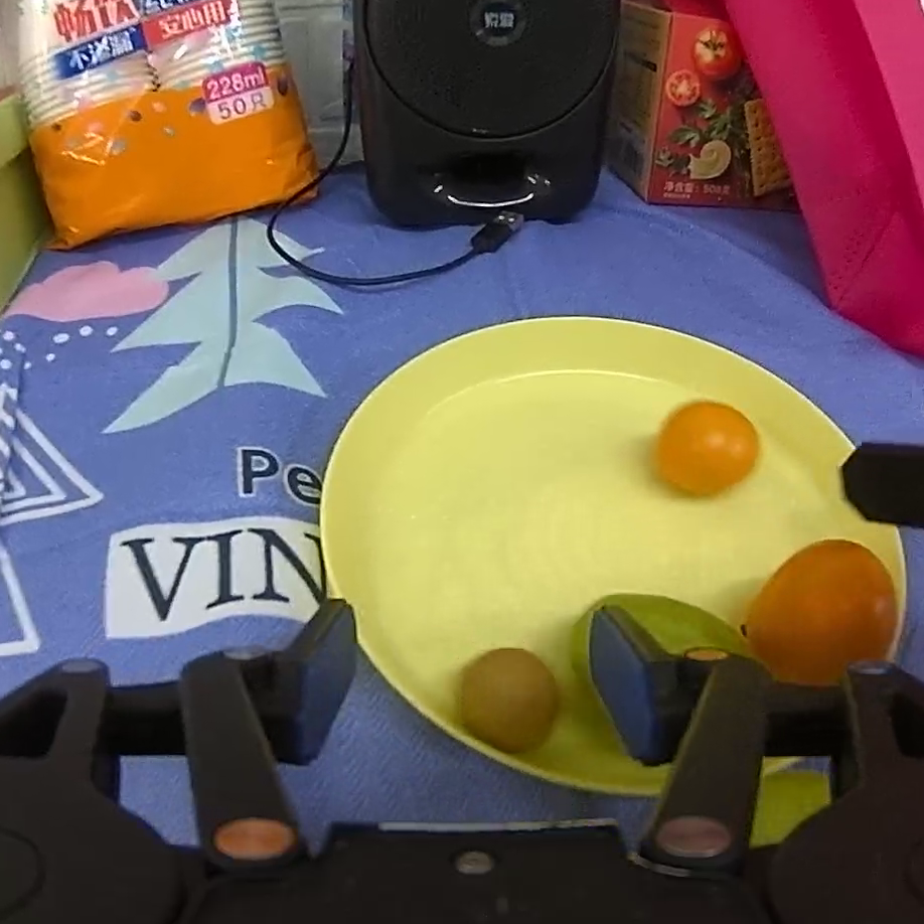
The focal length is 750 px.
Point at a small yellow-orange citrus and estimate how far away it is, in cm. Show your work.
Position in the image: (708, 446)
Endpoints: (683, 496), (729, 405)
Apparent size = √((729 − 683)² + (496 − 405)²) = 102 px
True size ≈ 3.4 cm
Distance = focal length × true size ÷ apparent size = 750 × 3.4 ÷ 102 = 25.0 cm
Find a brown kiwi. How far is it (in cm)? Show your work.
Position in the image: (509, 698)
Endpoints: (460, 676), (556, 721)
Apparent size = √((556 − 460)² + (721 − 676)²) = 106 px
True size ≈ 2.6 cm
Distance = focal length × true size ÷ apparent size = 750 × 2.6 ÷ 106 = 18.4 cm
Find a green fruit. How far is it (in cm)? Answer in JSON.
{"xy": [696, 630], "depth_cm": 17.3}
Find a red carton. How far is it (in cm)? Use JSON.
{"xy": [706, 107], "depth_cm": 36.1}
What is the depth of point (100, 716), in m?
0.078
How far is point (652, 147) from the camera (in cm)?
37.8
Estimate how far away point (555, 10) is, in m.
0.302
